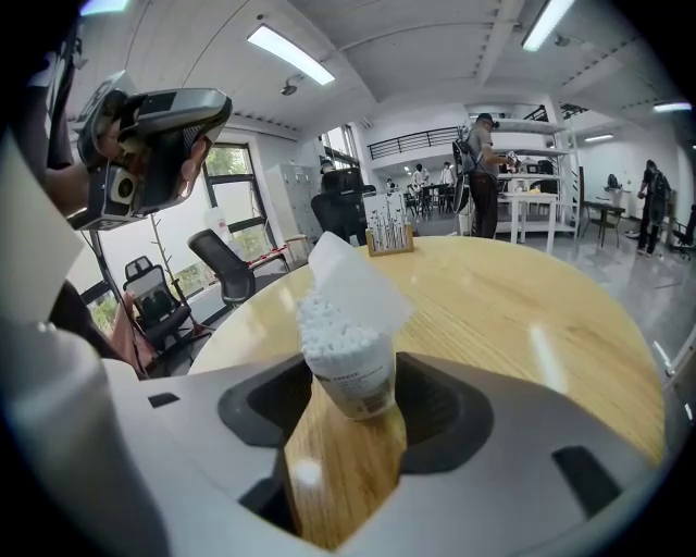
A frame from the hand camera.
Prompt: If you measured straight from pixel (387, 145) to pixel (324, 223) with a ruler, what would you get?
Response: Roughly 563 cm

Prompt: Say which is nearer to the lens: pixel (302, 227) or pixel (222, 237).
Response: Pixel (222, 237)

Prompt: Tell me the depth offset from pixel (324, 223) to pixel (387, 145).
Response: Roughly 356 cm

